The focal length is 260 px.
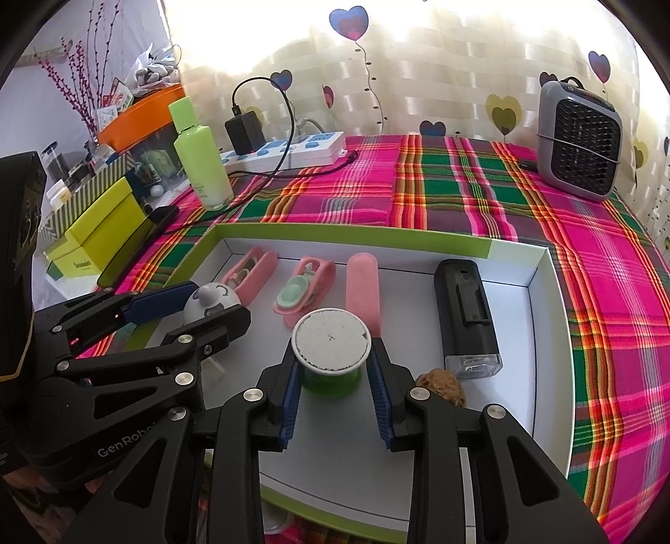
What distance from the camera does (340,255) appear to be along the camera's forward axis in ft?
0.564

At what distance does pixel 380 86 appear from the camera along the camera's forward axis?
32.7 cm

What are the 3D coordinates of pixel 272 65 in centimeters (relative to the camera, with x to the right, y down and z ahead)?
(-11.3, -40.3, 34.6)

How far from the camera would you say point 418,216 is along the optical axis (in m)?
0.200

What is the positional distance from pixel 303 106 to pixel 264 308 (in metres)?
0.430

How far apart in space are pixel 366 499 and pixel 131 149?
0.608 meters

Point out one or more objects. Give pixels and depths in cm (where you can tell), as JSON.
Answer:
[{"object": "round grey panda-face toy", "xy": [212, 299], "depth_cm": 14.2}, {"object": "walnut", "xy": [442, 387]}]

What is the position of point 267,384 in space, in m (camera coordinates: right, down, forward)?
(-0.023, 0.037, 0.085)

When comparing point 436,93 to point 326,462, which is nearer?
point 326,462

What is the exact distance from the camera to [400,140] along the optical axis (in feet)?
1.115

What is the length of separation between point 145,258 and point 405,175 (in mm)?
327

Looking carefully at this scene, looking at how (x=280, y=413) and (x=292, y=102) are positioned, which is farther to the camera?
(x=292, y=102)

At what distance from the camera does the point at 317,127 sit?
0.408 metres

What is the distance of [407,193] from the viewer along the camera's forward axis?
0.235m

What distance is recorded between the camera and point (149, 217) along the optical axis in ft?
1.051

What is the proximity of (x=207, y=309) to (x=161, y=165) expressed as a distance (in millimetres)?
464

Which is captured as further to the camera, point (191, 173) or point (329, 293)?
point (191, 173)

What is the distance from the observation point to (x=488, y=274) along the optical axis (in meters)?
0.139
